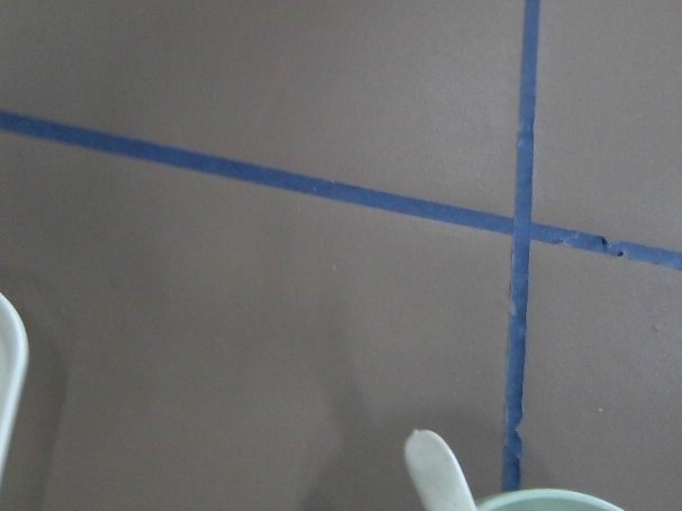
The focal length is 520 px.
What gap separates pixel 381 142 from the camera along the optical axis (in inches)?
11.30

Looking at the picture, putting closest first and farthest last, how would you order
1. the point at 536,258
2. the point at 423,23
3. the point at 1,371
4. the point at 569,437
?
the point at 1,371 → the point at 569,437 → the point at 536,258 → the point at 423,23

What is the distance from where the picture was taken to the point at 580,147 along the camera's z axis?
30.4 centimetres

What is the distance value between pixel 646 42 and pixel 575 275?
0.171 metres

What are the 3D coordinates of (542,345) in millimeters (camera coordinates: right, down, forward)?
(104, 47, 271)

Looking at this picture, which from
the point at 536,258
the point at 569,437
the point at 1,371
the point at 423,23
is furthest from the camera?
the point at 423,23

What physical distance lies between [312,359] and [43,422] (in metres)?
0.121

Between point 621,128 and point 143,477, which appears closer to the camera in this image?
point 143,477

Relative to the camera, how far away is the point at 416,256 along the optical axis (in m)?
0.273

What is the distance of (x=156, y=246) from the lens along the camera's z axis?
255mm

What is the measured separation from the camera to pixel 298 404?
0.246 metres

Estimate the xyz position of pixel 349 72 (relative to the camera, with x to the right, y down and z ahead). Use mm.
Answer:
(5, -104, 296)

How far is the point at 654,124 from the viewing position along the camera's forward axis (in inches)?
12.46

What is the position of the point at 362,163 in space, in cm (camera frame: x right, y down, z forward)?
(1.2, -5.0, 28.2)

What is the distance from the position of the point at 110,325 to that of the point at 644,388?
270 millimetres

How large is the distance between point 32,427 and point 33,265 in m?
0.073

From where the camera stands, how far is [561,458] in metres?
0.258

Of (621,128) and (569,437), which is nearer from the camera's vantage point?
(569,437)

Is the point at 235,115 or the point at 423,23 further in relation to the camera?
the point at 423,23

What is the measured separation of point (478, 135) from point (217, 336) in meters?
0.180

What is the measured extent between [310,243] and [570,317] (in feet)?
0.469

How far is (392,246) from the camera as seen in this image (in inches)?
10.73

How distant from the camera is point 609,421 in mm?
266
